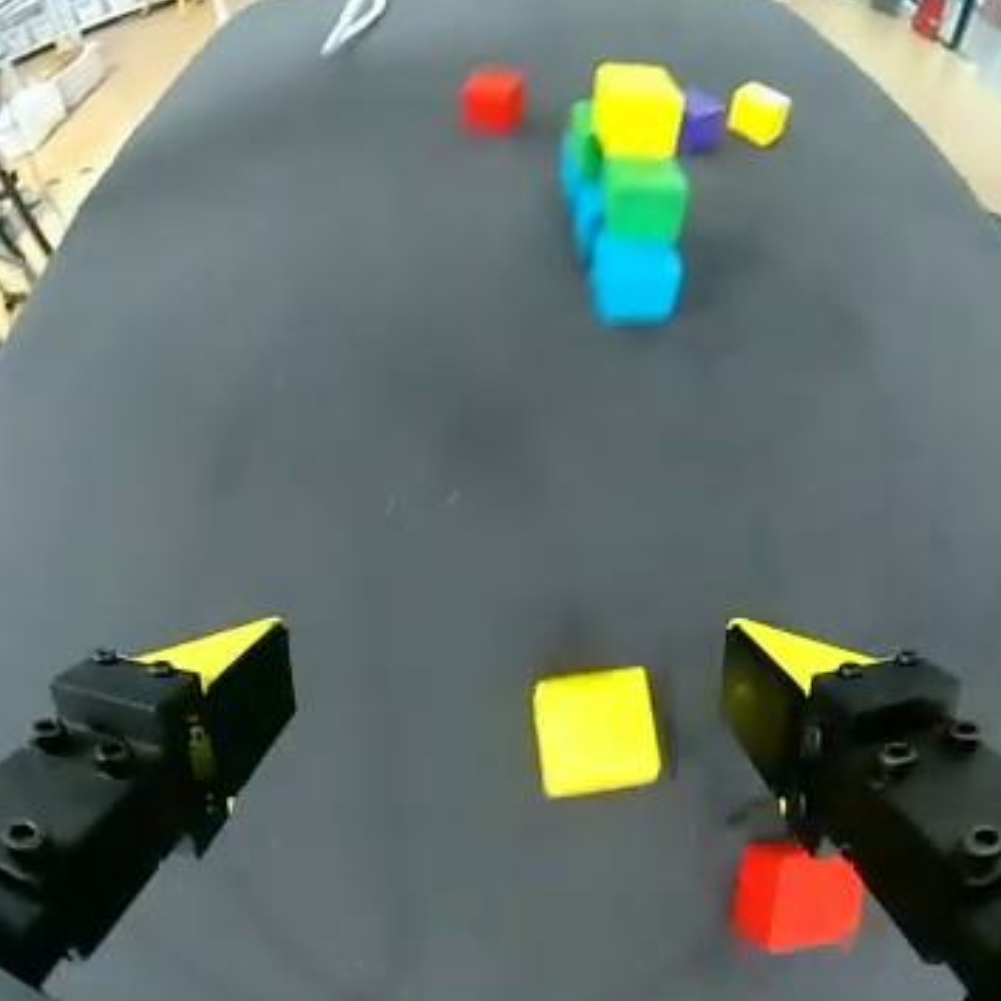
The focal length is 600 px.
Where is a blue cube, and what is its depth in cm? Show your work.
Location: (633, 270)
Opposite edges: (591, 279), (681, 279)
Span in the image = 681 − 591 = 90 px
True span ≈ 3.8 cm
Distance from the camera = focal length × true span / span in the image = 600 × 3.8 / 90 = 25.3 cm
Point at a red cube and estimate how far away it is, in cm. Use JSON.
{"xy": [494, 92], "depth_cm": 32.6}
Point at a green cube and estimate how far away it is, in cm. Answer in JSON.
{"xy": [645, 191], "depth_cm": 22.3}
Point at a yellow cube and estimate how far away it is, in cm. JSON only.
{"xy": [596, 721], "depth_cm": 14.3}
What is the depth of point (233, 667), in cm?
8.0
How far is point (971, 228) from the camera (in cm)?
32.7
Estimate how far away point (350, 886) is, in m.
0.135
